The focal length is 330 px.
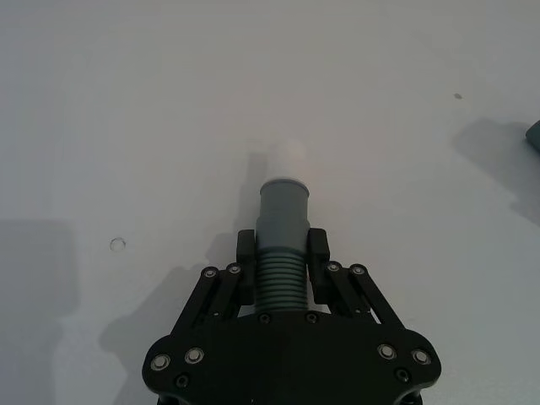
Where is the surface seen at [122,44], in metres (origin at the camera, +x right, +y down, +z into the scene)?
(-0.113, -0.122, 0.253)

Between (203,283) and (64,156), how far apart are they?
131 mm

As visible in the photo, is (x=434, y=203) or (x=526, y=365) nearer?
(x=526, y=365)

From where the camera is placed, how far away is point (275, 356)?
3.76 inches

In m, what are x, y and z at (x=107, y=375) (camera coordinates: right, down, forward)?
(-0.071, 0.075, 0.144)

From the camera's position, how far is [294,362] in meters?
0.094

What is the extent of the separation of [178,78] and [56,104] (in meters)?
0.083

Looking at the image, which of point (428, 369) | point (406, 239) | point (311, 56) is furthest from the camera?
point (311, 56)

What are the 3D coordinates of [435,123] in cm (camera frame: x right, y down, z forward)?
(12.6, -6.1, 25.0)

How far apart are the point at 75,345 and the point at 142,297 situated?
0.034 m

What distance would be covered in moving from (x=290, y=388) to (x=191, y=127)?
177 mm

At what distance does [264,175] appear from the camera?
0.209m

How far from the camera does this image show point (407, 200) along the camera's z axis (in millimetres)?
211

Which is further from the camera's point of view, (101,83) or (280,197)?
(101,83)

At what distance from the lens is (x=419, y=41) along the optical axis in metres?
0.301

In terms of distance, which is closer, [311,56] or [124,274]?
[124,274]

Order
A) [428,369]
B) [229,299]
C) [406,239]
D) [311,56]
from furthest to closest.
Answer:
1. [311,56]
2. [406,239]
3. [229,299]
4. [428,369]

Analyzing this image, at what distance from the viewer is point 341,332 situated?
0.104m

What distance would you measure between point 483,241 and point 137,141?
224 millimetres

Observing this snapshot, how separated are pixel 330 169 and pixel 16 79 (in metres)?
0.225

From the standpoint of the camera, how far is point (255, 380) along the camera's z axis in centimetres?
8.8

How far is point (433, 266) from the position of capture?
188 mm

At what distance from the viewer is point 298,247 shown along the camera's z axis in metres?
0.155
